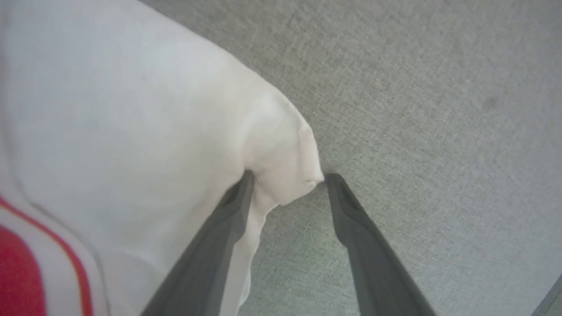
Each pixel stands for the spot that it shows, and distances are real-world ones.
1. what is distance between pixel [446, 42] and pixel [436, 276]
13.3 centimeters
2. Nearer to camera: pixel [446, 42], or pixel [488, 137]?
pixel [446, 42]
3. Which of these two is further from the camera: pixel [436, 276], pixel [434, 39]?
pixel [436, 276]
4. Camera-to-pixel [450, 143] range?
11.0 centimeters
